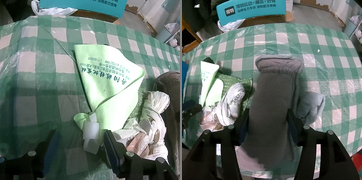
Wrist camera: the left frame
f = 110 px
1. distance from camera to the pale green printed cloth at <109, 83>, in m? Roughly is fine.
0.13 meters.
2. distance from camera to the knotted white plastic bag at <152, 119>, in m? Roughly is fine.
0.13 meters.
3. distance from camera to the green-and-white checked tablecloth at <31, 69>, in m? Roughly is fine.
0.13 meters.
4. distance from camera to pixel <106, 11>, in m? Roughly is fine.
0.37 meters.
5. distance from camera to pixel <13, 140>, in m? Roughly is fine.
0.09 meters.
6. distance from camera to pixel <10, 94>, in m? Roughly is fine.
0.11 meters.
